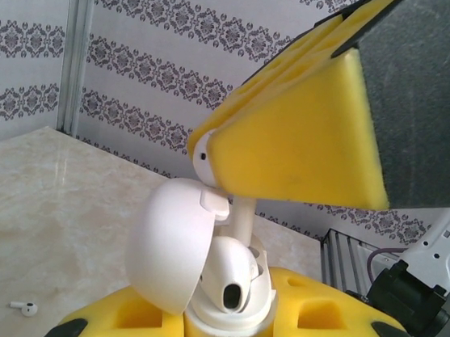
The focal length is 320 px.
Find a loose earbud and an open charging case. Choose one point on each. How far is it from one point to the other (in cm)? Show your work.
Loose earbud: at (27, 306), depth: about 35.6 cm
Open charging case: at (170, 244), depth: about 6.1 cm
Difference across the image: about 25.6 cm
Depth difference = 35.6 - 6.1 = 29.5 cm
Total distance = sqrt(difference across the image^2 + depth difference^2) = sqrt(25.6^2 + 29.5^2) = 39.1 cm
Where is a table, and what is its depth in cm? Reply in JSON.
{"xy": [53, 216], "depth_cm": 51.3}
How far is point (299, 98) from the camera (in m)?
0.067
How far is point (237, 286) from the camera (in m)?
0.062
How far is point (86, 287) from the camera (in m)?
0.414
